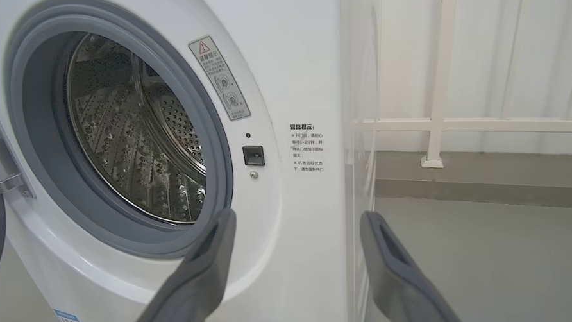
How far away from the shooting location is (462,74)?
97.2cm

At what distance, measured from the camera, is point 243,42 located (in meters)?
0.26

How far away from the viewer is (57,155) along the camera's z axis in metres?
0.46

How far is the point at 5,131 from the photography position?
0.43m

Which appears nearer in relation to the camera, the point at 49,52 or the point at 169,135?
the point at 49,52

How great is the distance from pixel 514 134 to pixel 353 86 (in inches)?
41.77

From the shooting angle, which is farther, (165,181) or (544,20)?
(544,20)

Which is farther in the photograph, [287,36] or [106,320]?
[106,320]

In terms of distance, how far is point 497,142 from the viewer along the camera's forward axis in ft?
3.58

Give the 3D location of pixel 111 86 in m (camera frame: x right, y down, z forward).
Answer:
(-0.349, -0.148, 0.631)

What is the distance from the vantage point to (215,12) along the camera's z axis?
255 millimetres

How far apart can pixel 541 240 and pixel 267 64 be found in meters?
0.92

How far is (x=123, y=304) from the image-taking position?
495mm

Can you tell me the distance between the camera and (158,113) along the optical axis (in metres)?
0.73

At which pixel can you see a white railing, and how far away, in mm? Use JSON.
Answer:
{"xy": [442, 53], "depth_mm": 929}

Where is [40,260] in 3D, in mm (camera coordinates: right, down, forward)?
(-412, 166, 516)

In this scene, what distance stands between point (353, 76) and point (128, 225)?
0.40 m

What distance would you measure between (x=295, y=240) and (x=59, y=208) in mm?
376
